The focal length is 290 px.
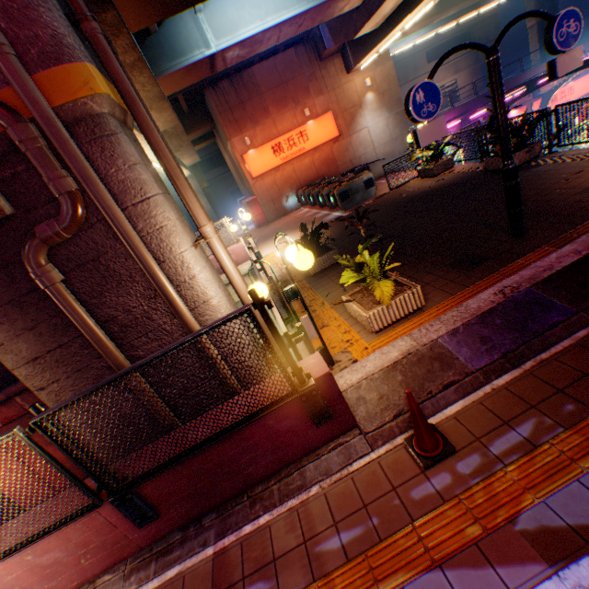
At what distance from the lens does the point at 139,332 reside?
427 cm

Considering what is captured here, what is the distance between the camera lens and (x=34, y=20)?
3.04 m

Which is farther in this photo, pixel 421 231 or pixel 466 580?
pixel 421 231

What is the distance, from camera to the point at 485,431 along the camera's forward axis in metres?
3.11

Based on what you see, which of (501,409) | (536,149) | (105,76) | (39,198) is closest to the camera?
(501,409)

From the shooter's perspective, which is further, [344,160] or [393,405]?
[344,160]

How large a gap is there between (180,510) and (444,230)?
7.68 metres

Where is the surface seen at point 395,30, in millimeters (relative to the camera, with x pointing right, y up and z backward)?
(4873, 12751, -14242)

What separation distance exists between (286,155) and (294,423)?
19.6m

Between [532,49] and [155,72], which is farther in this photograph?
[532,49]

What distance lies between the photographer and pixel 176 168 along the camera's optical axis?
415 centimetres

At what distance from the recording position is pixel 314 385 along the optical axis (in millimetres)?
3324

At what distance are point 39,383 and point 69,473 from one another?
2041mm

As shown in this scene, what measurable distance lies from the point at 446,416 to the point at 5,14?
20.7ft

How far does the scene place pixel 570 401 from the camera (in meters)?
3.01

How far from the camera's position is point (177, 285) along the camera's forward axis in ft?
13.8

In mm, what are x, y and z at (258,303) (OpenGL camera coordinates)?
(-362, -87, -2932)

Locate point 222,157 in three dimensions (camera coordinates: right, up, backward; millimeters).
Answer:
(-10226, 19346, -41688)

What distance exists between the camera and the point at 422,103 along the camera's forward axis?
14.7ft

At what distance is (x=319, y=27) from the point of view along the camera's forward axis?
55.6 feet

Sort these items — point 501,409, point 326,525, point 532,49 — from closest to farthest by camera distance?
point 326,525 → point 501,409 → point 532,49

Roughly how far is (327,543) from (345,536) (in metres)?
0.19

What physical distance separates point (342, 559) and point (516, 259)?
519 cm
